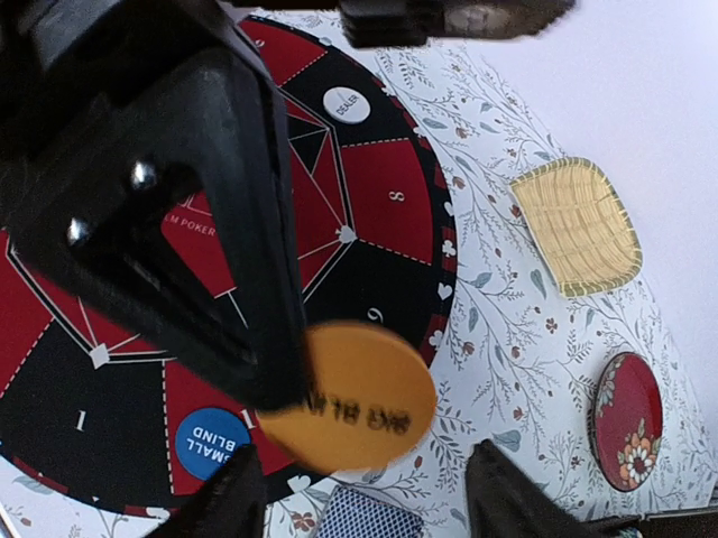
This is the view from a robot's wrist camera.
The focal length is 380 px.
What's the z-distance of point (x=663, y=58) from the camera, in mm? 301
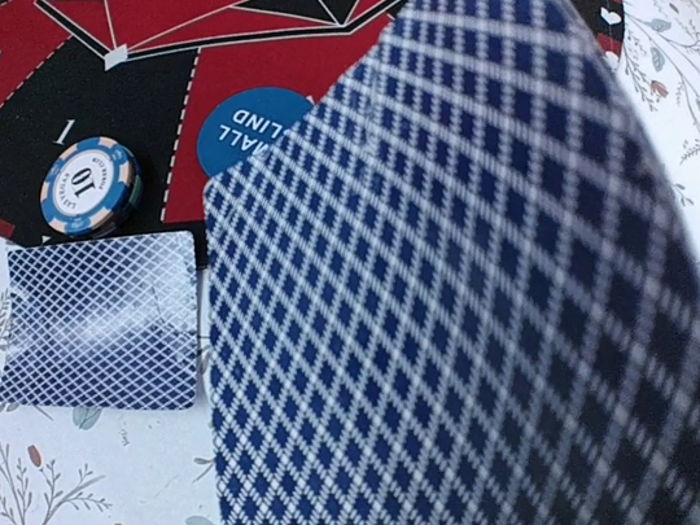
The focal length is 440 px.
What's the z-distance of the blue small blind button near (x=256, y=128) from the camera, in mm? 159
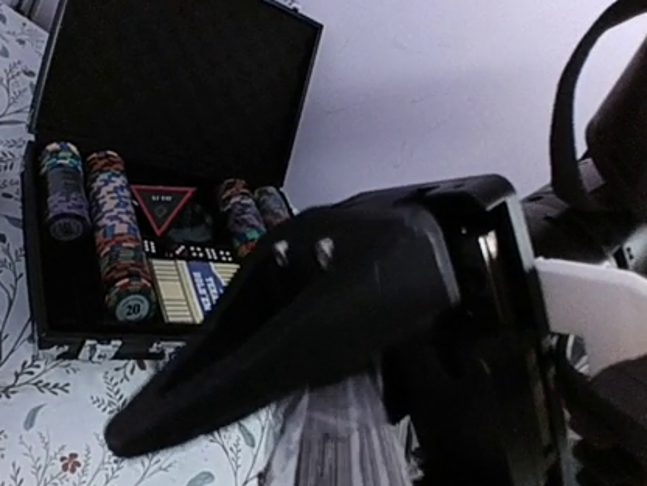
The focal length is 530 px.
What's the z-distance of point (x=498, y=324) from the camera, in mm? 114
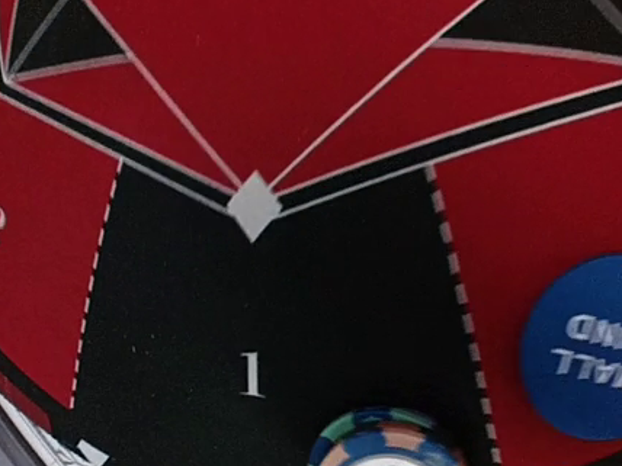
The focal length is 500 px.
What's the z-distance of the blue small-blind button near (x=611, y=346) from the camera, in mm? 101
